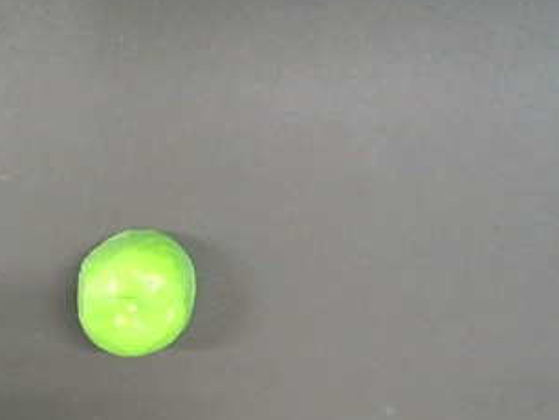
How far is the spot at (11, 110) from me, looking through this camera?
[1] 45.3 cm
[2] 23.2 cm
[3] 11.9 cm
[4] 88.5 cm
[1]
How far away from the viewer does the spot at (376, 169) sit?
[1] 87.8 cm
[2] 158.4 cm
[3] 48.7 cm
[3]
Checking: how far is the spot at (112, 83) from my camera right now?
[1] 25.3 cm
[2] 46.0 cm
[2]
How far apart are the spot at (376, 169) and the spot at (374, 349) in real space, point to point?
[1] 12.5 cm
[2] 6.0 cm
[1]
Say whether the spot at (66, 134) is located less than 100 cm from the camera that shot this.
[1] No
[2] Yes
[2]
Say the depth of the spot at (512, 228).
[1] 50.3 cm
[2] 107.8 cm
[1]
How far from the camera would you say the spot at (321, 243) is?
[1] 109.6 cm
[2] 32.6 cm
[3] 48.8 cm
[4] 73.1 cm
[3]
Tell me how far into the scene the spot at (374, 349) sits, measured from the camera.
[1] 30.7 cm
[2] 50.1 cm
[2]
